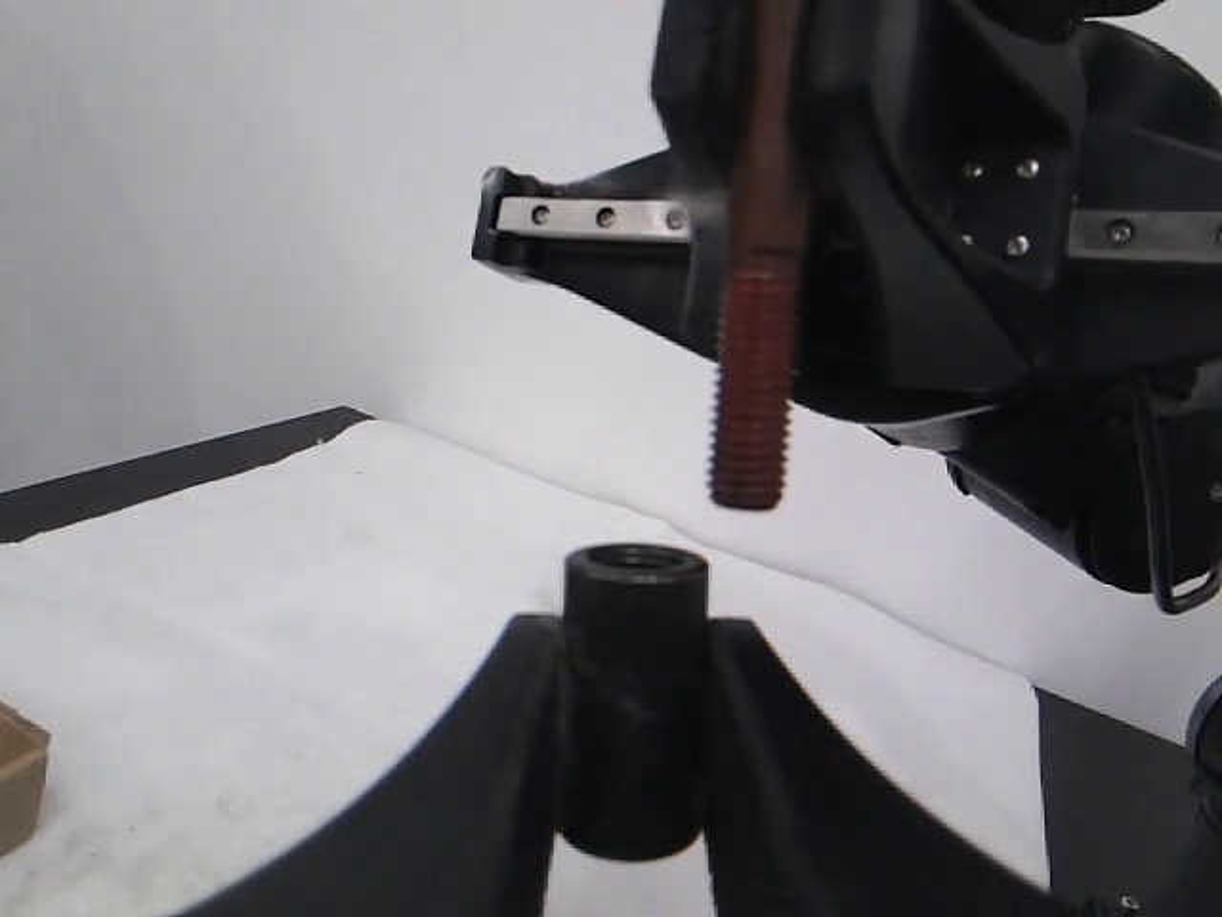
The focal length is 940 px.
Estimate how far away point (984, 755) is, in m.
0.601
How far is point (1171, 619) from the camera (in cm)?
67.1
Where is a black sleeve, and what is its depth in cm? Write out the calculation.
Pixel: (634, 734)
Edge pixels: (634, 860), (637, 543)
Size in the image = √((637 − 634)² + (860 − 543)²) = 317 px
True size ≈ 3.5 cm
Distance from the camera = focal length × true size / size in the image = 940 × 3.5 / 317 = 10.4 cm
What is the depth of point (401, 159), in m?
0.792
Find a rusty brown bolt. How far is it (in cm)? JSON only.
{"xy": [755, 383], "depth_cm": 10.8}
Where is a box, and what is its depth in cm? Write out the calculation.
Pixel: (16, 774)
Edge pixels: (24, 719), (24, 843)
Size in the image = 843 − 719 = 124 px
True size ≈ 4.6 cm
Distance from the camera = focal length × true size / size in the image = 940 × 4.6 / 124 = 34.9 cm
